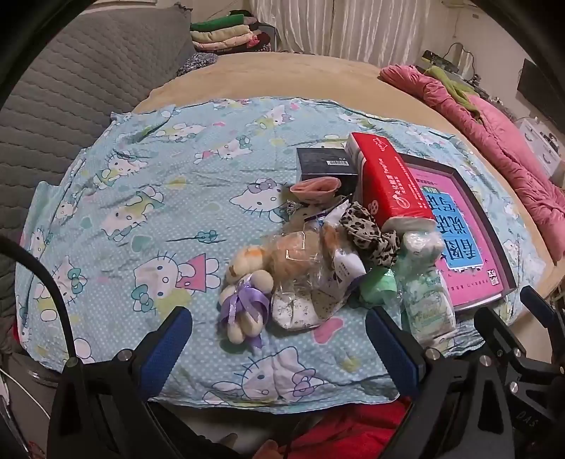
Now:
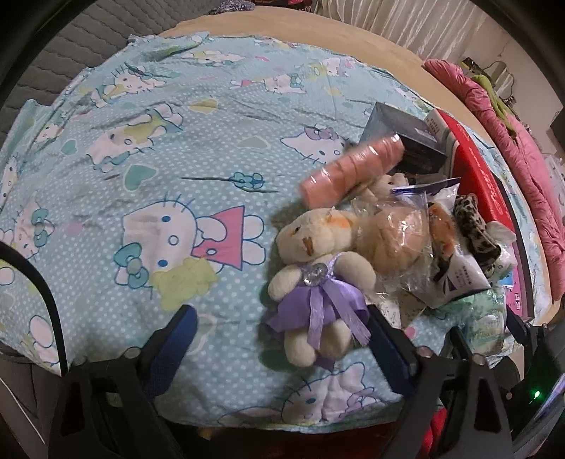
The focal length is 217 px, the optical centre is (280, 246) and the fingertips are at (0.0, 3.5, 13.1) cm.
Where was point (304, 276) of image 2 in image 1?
[235, 289]
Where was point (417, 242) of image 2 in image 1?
[301, 254]
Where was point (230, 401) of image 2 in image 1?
[205, 377]
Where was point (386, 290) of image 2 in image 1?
[292, 290]
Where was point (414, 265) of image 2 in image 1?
[309, 270]
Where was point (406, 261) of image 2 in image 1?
[294, 268]
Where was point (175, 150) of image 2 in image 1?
[161, 221]
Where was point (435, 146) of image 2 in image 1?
[346, 170]
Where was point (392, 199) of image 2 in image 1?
[304, 226]
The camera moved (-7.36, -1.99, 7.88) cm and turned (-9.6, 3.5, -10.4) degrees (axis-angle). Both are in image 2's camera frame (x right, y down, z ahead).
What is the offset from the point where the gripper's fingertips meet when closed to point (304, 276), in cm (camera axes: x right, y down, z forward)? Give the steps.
In image 1: (235, 289)
Lens distortion: small
With the camera's turn undone = (235, 289) rotated by (9.6, -3.5, 10.4) degrees = (218, 243)
Disparity in x = 218 - 304 = -86 px
Pixels from centre = 218 - 280 = -62 px
Depth = (focal length * move right - pixels from centre * move ahead) / disparity = (217 * (-7.36) - (-62) * 7.88) / (-86) = (-1597.12 - (-488.56)) / (-86) = -1108.56 / (-86) = 12.9 cm
Right of the camera = (x - centre x) * depth / focal length = (304 - 280) * 12.9 / 217 = 1.4 cm
Down from the camera = (y - centre y) * depth / focal length = (276 - 246) * 12.9 / 217 = 1.8 cm
From the fingertips = (right, down, depth) - fingertips = (1.4, 1.8, 12.9) - (0.0, 3.5, 13.1) = (1.4, -1.7, -0.2) cm
Between the fingers? maybe
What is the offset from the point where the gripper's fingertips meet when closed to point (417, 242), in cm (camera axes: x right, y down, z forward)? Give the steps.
In image 1: (301, 254)
Lens distortion: too large to triangulate
Depth by eye ≈ 11.2 cm
Right of the camera ≈ 8.2 cm
Down from the camera ≈ -0.3 cm
From the fingertips = (right, down, depth) - fingertips = (8.2, -0.3, 11.2) - (0.0, 3.5, 13.1) = (8.2, -3.8, -1.9) cm
Between the fingers? no
